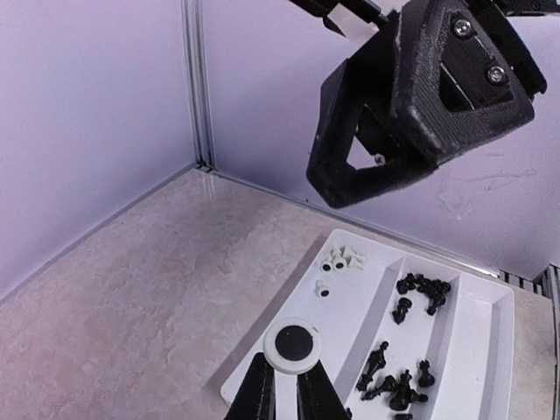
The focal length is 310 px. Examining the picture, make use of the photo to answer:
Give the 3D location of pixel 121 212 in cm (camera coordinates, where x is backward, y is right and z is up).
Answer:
(-52.2, -29.7, -0.2)

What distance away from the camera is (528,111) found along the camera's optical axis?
86 millimetres

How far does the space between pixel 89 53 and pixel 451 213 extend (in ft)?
2.069

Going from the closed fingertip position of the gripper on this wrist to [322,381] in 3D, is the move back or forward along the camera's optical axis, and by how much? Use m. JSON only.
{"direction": "back", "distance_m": 0.022}

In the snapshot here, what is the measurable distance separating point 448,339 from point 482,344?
63 mm

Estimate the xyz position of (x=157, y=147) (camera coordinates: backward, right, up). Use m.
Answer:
(-0.567, -0.244, 0.124)

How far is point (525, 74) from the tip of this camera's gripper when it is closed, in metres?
0.153

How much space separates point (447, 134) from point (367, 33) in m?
0.098

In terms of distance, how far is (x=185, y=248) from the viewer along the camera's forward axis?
434mm

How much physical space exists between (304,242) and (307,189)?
17.5cm

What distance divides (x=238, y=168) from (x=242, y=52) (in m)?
0.247

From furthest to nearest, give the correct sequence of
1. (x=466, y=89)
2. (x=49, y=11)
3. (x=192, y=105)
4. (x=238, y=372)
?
1. (x=192, y=105)
2. (x=49, y=11)
3. (x=238, y=372)
4. (x=466, y=89)

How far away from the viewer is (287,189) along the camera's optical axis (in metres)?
0.615

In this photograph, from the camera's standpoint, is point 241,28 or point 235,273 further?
point 241,28

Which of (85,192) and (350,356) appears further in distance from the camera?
(85,192)

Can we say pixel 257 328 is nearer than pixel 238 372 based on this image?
No

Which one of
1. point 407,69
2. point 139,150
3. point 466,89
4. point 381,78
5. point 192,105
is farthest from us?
point 192,105

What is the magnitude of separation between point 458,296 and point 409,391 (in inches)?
5.31

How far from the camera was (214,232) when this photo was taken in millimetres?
463

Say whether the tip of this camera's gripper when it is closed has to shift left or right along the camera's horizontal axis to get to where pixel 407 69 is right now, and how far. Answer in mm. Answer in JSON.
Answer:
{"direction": "right", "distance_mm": 30}

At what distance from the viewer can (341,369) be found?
0.284 metres

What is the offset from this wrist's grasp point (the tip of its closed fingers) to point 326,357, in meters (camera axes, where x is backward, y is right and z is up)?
(-0.203, 0.046, -0.102)

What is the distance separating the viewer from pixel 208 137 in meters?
0.651

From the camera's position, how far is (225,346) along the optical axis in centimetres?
31.0

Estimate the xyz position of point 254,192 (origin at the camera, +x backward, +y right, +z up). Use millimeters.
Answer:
(-553, -49, 34)

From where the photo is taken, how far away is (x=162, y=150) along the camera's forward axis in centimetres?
58.1

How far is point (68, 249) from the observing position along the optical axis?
43.8cm
